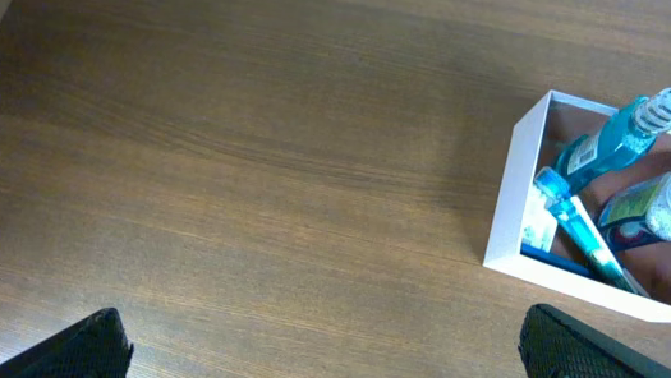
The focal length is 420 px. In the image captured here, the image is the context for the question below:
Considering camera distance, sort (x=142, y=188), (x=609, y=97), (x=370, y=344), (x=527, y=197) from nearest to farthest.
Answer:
(x=527, y=197) → (x=370, y=344) → (x=142, y=188) → (x=609, y=97)

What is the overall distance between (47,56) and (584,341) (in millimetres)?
694

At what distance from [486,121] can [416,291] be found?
0.238 metres

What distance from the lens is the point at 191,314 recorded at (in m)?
0.466

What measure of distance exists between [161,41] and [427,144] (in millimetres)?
393

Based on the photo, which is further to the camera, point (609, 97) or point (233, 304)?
point (609, 97)

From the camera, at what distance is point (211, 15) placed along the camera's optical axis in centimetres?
58.6

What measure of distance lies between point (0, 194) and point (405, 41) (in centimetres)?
56.0

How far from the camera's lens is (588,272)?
1.568ft

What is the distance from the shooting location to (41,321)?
463 millimetres

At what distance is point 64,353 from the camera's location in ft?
0.241

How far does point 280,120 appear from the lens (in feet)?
1.763

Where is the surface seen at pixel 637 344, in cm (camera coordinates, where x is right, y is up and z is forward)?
(33.3, -17.2, 45.9)

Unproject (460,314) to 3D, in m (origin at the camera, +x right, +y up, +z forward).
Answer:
(0.140, -0.141, 0.468)

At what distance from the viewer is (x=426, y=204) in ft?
1.657

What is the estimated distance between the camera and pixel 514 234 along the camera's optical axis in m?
0.417

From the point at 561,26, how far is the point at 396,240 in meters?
0.395

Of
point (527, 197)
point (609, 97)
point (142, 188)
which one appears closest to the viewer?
point (527, 197)

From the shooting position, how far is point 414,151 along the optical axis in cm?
52.6

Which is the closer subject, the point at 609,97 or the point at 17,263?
the point at 17,263

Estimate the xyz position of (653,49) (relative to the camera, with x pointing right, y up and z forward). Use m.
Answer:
(0.443, 0.195, 0.573)

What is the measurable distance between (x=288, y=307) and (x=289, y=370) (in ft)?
0.219
